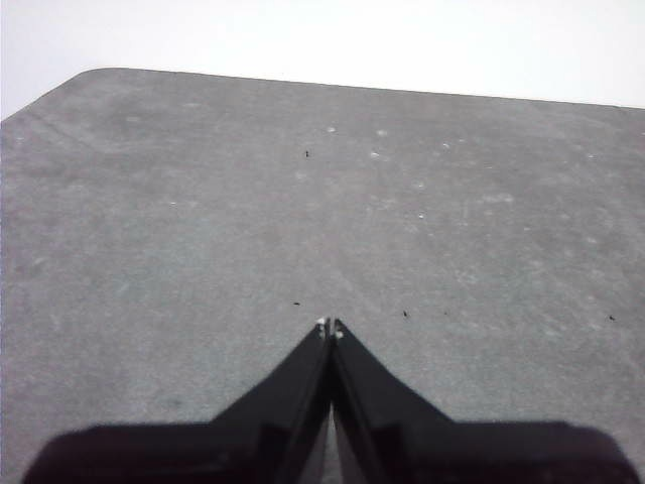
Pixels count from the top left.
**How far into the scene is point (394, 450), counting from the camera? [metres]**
Point (394, 450) sits about 0.060 m away.

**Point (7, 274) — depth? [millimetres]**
Its depth is about 305 mm.

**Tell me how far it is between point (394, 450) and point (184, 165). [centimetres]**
Straight line: 43.7 cm.

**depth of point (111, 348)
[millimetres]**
I'd estimate 263 mm.

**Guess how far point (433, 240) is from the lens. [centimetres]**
The camera is 38.2 cm from point (433, 240).

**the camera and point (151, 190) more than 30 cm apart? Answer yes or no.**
Yes

